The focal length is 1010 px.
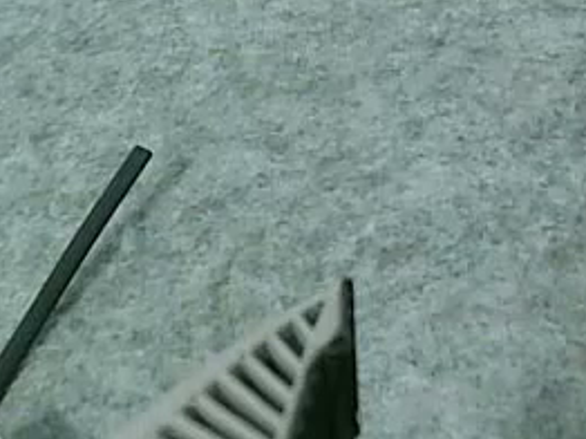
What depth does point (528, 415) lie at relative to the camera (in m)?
0.207

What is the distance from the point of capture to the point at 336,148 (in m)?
0.264

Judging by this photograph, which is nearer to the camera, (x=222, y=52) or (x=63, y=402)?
(x=63, y=402)

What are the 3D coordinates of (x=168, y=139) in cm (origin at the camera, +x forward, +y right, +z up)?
(28.2, -3.3, 2.2)

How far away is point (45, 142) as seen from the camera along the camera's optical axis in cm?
29.3

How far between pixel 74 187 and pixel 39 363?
0.052m

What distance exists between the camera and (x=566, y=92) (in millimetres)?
254

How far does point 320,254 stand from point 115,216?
2.28 inches

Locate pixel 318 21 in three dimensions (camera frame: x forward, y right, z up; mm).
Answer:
(295, 7, 58)

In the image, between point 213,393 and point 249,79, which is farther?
point 249,79

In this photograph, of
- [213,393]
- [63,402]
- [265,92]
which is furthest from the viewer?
[265,92]

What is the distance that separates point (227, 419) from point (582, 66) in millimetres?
187

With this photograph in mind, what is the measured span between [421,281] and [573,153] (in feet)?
0.166

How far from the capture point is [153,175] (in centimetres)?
27.5

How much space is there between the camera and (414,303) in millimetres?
230

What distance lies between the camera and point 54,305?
0.255 m

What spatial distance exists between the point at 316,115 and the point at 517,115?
2.15 inches

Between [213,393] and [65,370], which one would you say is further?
[65,370]

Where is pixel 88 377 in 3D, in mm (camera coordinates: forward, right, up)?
(243, -45, -35)

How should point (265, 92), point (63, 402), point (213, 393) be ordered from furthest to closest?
point (265, 92) > point (63, 402) > point (213, 393)

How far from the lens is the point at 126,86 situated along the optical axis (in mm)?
299

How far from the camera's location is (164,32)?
1.015 ft

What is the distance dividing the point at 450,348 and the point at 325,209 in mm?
51
